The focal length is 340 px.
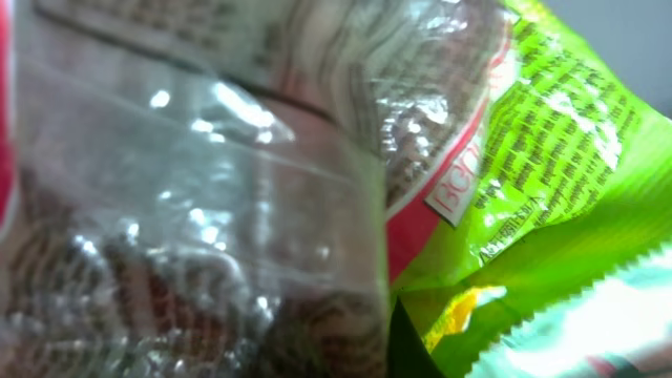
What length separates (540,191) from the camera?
14.2 centimetres

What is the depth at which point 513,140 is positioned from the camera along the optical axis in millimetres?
145
